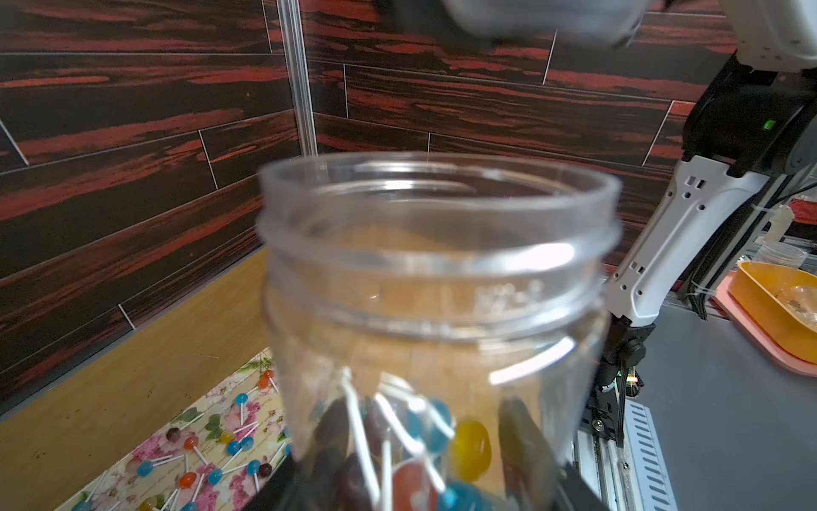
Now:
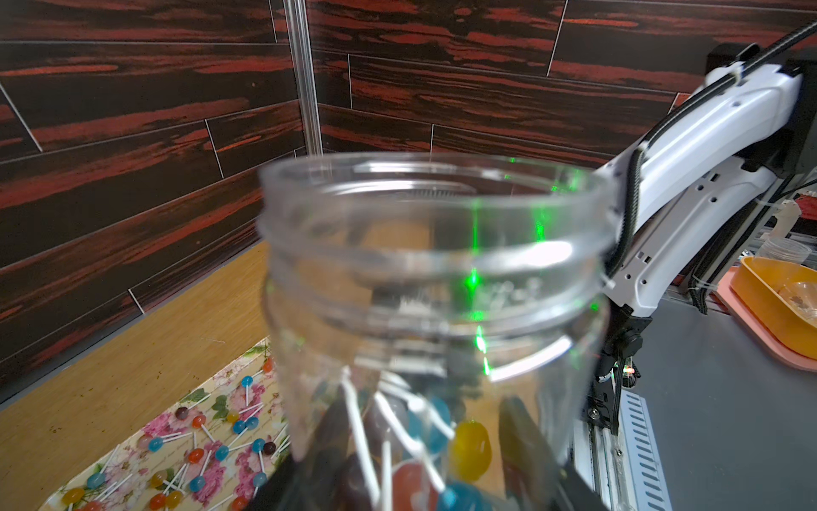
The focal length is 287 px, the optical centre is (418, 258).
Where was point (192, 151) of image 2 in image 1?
[185, 162]
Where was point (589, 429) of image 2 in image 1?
[594, 441]
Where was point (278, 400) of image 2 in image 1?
[274, 418]
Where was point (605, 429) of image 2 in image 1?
[610, 441]
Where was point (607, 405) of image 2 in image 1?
[611, 416]
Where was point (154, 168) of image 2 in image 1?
[146, 180]
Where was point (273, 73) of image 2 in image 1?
[268, 83]
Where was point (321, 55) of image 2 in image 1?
[317, 64]
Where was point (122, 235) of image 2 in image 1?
[112, 249]
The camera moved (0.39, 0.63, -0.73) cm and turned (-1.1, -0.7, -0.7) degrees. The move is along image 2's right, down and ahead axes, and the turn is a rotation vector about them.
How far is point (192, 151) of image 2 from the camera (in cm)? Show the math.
Same point in image 1: (185, 162)
Lens distortion: small
Corrected for the turn = (185, 162) rotated by (1.1, 0.7, 0.7) degrees = (190, 154)
Disparity in y = 154 - 151 = 3 px, too small to triangulate
Depth by eye ≈ 53.0 cm
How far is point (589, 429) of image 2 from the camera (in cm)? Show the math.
Same point in image 1: (594, 441)
Lens distortion: small, but non-square pixels can throw off triangulation
Depth by eye ≈ 40.8 cm
